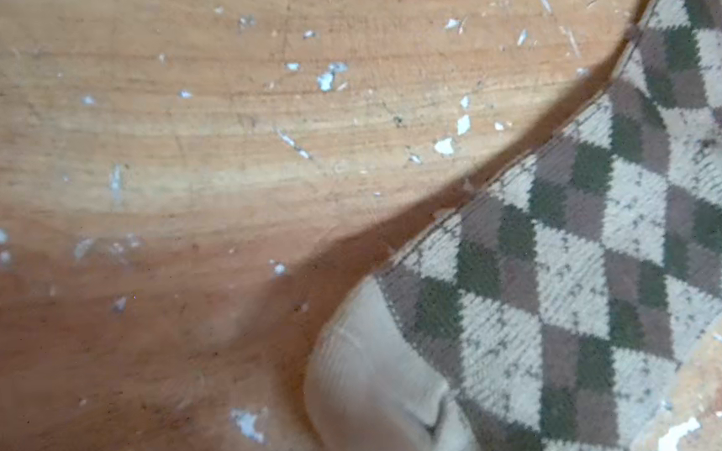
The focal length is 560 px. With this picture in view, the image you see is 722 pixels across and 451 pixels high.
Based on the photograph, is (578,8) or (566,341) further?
(578,8)

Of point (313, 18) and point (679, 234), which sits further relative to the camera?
point (679, 234)

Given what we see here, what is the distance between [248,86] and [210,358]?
2.12 inches

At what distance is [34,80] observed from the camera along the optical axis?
0.111 meters

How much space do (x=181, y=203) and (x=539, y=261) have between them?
0.084 m

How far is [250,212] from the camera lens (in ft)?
0.396

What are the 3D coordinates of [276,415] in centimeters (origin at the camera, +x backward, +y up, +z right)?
(-11.7, -3.6, -1.6)

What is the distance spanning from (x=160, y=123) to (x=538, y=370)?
0.322ft

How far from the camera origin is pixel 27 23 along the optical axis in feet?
0.368

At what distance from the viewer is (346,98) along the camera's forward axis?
0.432 ft

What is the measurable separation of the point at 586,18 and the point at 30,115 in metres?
0.141

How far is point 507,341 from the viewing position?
0.430 ft

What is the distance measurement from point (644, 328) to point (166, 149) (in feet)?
0.403

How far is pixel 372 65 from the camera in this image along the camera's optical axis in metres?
0.135

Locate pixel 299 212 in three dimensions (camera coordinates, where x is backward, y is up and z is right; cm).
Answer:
(-12.4, 0.3, -1.3)

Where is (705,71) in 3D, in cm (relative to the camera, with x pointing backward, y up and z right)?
(-17.1, 4.6, 11.0)

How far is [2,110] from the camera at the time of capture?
0.357ft

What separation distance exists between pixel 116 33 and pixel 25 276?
0.047 meters

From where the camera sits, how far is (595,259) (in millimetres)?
143

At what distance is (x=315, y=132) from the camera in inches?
5.04
